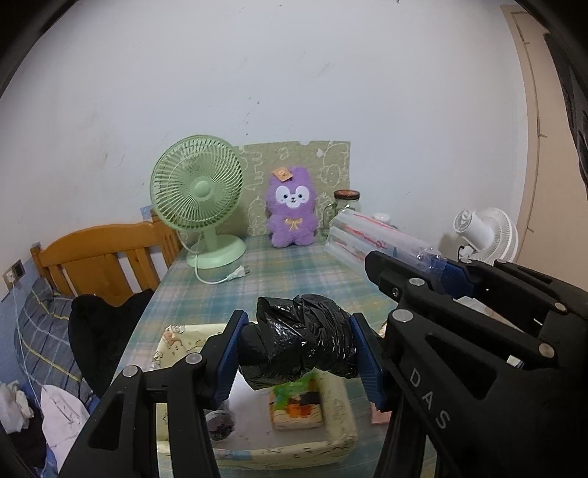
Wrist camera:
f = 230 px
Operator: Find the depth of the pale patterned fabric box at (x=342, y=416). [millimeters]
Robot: 151 mm
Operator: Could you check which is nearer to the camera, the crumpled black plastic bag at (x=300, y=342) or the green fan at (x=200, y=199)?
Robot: the crumpled black plastic bag
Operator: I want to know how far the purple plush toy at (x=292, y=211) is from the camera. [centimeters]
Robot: 59.1 cm
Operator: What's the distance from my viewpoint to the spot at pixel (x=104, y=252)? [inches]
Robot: 24.6 in
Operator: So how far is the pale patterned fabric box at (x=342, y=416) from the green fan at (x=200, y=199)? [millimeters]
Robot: 442 mm
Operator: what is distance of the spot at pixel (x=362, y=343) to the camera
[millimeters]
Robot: 87 mm
